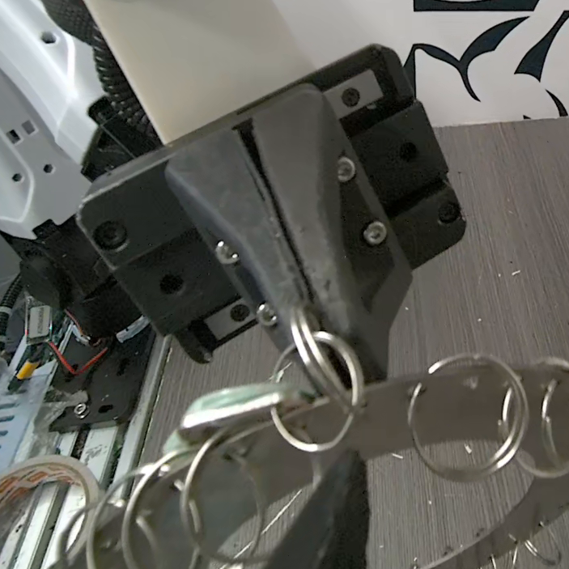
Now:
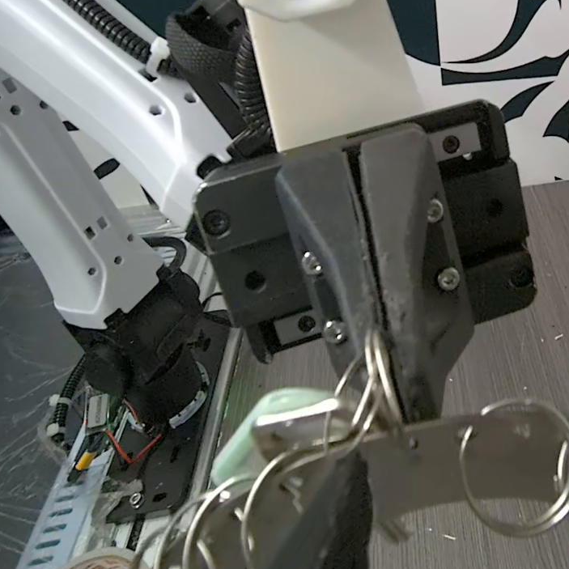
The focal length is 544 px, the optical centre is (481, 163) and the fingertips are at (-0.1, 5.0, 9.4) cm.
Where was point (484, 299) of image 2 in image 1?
[416, 243]
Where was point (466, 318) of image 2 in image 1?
[401, 266]
